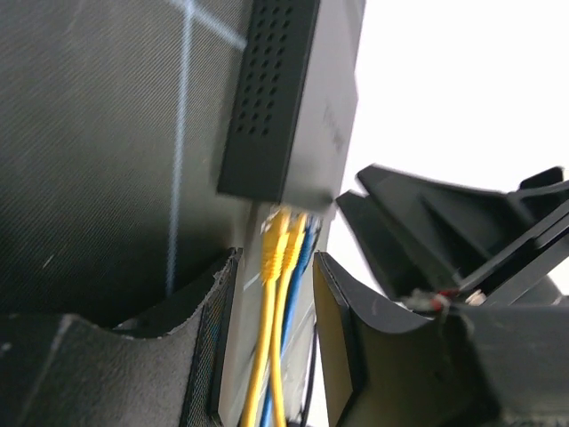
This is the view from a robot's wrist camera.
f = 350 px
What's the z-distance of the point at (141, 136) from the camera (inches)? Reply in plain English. Depth: 3.3 inches.
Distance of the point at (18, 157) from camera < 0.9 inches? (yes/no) No.
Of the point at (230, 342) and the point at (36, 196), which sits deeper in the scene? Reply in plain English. The point at (230, 342) lies farther out.
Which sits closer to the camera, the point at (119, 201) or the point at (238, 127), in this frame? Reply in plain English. The point at (119, 201), it seems.
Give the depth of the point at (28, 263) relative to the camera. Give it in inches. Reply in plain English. Close to 2.5 inches.
